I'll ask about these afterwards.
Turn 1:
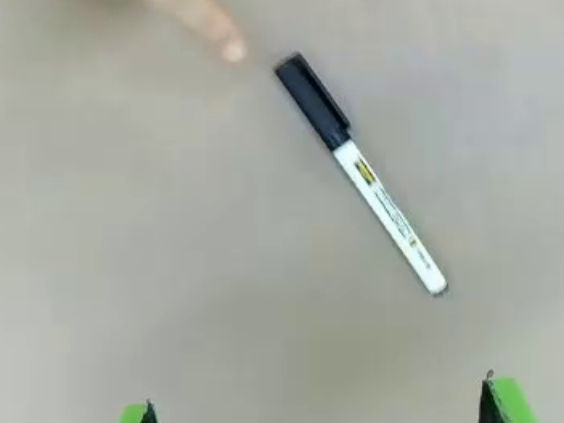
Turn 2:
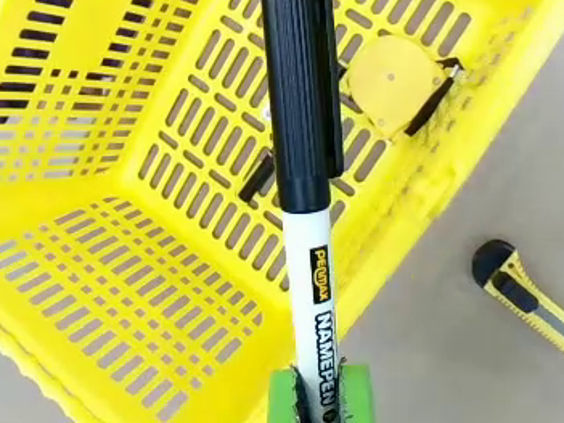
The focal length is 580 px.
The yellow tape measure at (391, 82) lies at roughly 37.2 cm from the camera.
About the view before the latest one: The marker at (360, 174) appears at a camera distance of 28.3 cm.
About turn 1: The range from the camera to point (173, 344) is 31.5 cm.
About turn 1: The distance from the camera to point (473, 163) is 28.1 cm.
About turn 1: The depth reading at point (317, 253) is 29.7 cm.
